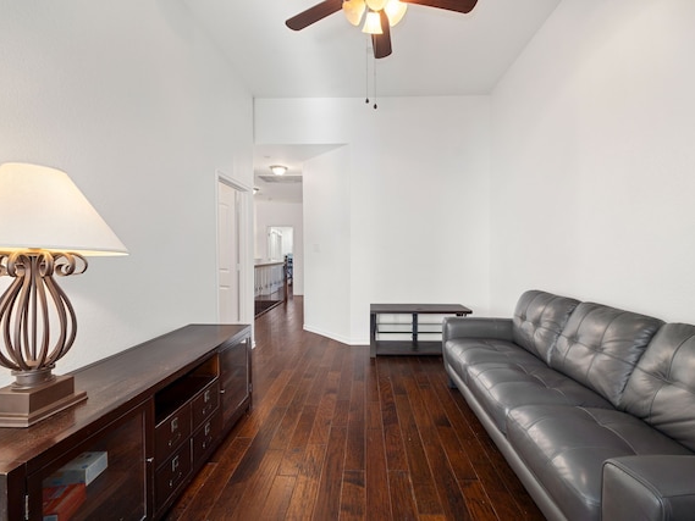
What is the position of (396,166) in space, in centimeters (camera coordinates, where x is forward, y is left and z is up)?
(420, -66, 125)

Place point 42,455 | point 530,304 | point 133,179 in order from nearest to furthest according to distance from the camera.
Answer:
point 42,455 < point 133,179 < point 530,304

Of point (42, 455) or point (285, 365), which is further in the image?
point (285, 365)

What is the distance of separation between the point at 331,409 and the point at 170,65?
9.71 feet

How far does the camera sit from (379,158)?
166 inches

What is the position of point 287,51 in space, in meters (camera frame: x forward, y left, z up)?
(3.28, 0.61, 2.14)

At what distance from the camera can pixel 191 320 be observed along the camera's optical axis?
273 centimetres

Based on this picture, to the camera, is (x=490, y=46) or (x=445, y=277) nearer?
(x=490, y=46)

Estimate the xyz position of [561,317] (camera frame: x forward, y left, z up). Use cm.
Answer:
(223, -155, -42)

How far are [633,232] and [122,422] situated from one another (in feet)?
9.26

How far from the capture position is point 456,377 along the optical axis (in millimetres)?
2571

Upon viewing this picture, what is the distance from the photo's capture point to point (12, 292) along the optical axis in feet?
3.72

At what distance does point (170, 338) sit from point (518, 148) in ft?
12.2

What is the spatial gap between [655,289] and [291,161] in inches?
179

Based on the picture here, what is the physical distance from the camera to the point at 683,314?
5.13ft

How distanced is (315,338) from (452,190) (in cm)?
282

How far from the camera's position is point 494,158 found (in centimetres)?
400

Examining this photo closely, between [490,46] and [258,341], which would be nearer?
[490,46]

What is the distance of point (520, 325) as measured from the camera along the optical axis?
2.67 metres

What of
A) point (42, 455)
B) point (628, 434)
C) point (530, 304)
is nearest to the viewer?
point (42, 455)

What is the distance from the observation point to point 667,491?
0.80m

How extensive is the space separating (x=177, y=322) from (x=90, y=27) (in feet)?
6.24

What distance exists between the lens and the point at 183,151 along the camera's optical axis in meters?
2.64
